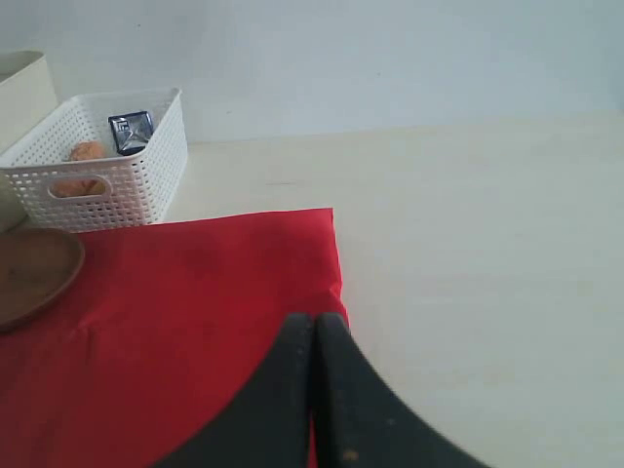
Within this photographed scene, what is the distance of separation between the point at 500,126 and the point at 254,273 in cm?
43.2

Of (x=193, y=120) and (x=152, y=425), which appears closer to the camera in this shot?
(x=152, y=425)

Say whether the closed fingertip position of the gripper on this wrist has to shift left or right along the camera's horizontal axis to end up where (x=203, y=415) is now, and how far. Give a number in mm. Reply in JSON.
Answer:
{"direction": "left", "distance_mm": 69}

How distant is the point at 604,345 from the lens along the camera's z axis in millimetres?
338

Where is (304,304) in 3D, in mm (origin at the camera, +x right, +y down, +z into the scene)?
(-4, 70, 372)

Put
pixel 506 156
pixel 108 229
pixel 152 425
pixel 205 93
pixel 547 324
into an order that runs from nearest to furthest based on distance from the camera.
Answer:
1. pixel 152 425
2. pixel 547 324
3. pixel 108 229
4. pixel 506 156
5. pixel 205 93

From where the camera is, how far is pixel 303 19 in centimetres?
60.0

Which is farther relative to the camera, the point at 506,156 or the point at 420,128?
the point at 420,128

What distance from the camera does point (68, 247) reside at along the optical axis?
0.461 m

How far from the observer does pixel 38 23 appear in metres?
0.606

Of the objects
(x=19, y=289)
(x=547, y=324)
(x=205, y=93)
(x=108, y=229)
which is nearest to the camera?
(x=547, y=324)

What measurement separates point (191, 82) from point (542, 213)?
457 millimetres

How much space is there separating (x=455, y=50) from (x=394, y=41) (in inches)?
3.17

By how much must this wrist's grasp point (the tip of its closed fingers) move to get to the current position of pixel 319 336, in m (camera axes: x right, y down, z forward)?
(0.000, -0.008, -0.019)

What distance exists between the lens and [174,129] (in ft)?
1.880

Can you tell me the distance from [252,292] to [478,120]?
44.4 cm

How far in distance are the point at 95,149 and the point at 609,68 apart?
0.642m

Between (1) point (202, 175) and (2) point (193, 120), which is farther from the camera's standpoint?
(2) point (193, 120)

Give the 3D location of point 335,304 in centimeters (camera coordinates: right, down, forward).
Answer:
(1.9, 6.8, 36.1)

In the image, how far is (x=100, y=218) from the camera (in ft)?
1.600

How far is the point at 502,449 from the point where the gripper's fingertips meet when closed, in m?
0.220

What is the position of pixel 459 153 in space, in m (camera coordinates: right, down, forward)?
(0.187, -0.076, 0.601)

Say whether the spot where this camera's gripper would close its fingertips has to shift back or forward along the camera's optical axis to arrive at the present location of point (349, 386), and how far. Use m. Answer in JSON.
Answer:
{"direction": "back", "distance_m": 0.038}

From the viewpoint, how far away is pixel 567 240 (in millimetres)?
439

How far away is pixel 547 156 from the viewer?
57.6 centimetres

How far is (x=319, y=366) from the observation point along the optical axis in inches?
3.73

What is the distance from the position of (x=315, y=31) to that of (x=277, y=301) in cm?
37.6
